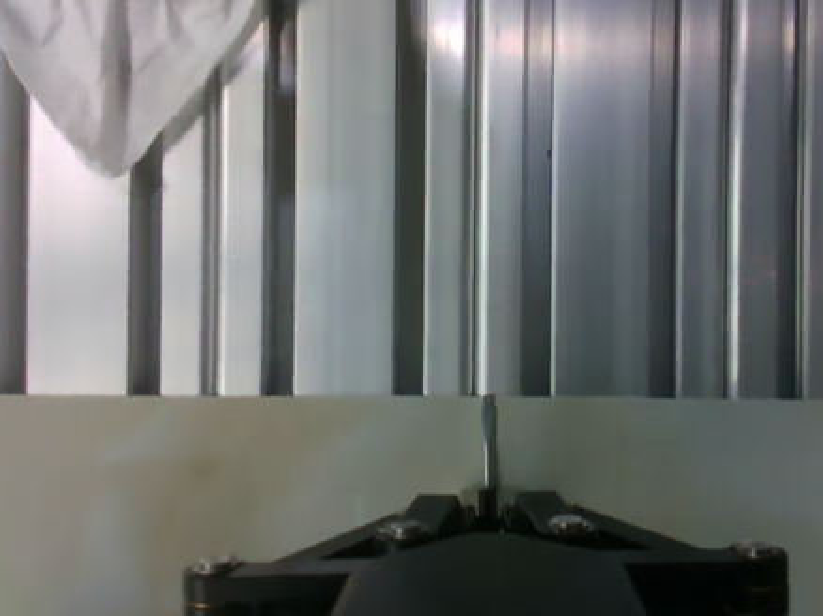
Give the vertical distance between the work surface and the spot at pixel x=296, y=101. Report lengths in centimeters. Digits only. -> 0.0
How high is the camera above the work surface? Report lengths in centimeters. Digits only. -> 26.3
